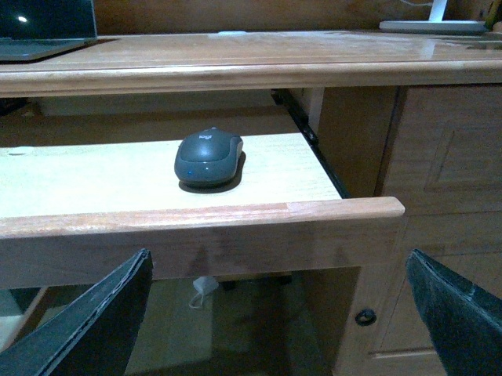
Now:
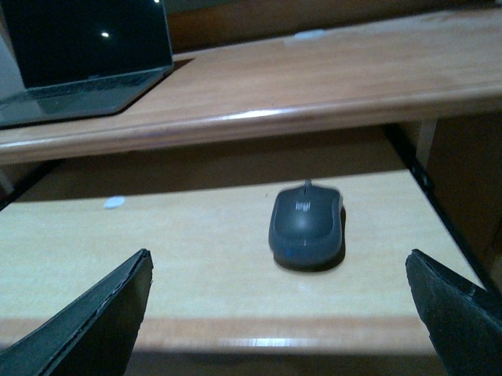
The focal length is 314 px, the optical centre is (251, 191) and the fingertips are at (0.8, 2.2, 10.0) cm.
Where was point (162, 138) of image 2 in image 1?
[78, 85]
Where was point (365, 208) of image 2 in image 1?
[261, 154]
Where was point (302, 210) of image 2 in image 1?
[204, 139]
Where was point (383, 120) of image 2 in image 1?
[280, 85]
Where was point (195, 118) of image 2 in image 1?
[113, 68]
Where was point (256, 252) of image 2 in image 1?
[163, 182]
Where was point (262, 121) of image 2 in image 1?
[176, 76]
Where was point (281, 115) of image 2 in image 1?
[193, 71]
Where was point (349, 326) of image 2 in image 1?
[232, 210]
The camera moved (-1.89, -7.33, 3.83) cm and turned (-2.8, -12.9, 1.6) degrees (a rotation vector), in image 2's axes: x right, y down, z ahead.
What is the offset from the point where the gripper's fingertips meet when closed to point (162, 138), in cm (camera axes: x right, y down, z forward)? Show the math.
Match in image 1: (78, 85)
Lens distortion: small
With the camera's turn undone = (78, 85) rotated by (2.8, 12.9, -1.6) degrees = (156, 82)
Disparity in y = 82 - 138 = -56 px
Pixels from centre = 82 - 191 = -109 px
Depth = (focal length * move down - pixels from centre * move ahead) / disparity = (314 * (-7.33) - (-109) * 3.83) / (-56) = (-2301.62 - (-417.47)) / (-56) = -1884.15 / (-56) = 33.6 cm
Right of the camera = (x - centre x) * depth / focal length = (162 - 251) * 33.6 / 314 = -9.5 cm
Down from the camera = (y - centre y) * depth / focal length = (138 - 191) * 33.6 / 314 = -5.7 cm
Offset = (right, down, depth) - fingertips = (-9.5, -5.7, 33.6) - (0.8, 2.2, 10.0) = (-10.3, -7.9, 23.6) cm
Would the fingertips close on that exact spot? no
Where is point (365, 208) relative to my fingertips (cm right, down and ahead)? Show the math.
Match in image 1: (261, 154)
Lens distortion: small
With the camera's turn undone = (261, 154) rotated by (2.8, 12.9, -1.6) degrees = (333, 135)
Disparity in y = 135 - 208 = -73 px
Pixels from centre = 135 - 191 = -56 px
Depth = (focal length * move down - pixels from centre * move ahead) / disparity = (314 * (-7.33) - (-56) * 3.83) / (-73) = (-2301.62 - (-214.48)) / (-73) = -2087.14 / (-73) = 28.6 cm
Right of the camera = (x - centre x) * depth / focal length = (365 - 251) * 28.6 / 314 = 10.4 cm
Down from the camera = (y - centre y) * depth / focal length = (208 - 191) * 28.6 / 314 = 1.5 cm
Offset = (right, down, depth) - fingertips = (10.4, 1.5, 28.6) - (0.8, 2.2, 10.0) = (9.6, -0.7, 18.6) cm
Would the fingertips close on that exact spot? no
